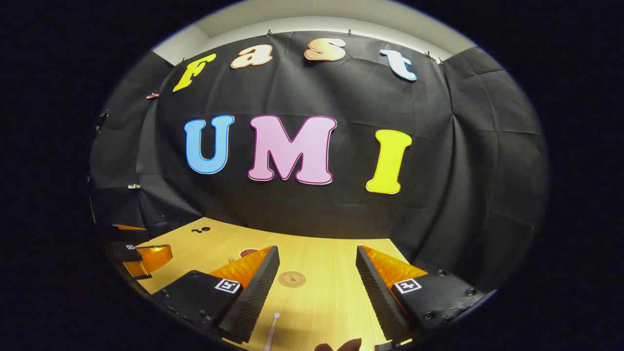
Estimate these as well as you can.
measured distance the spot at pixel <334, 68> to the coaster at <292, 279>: 37.4 inches
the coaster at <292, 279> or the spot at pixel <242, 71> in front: the coaster at <292, 279>
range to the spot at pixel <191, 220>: 30.1 inches
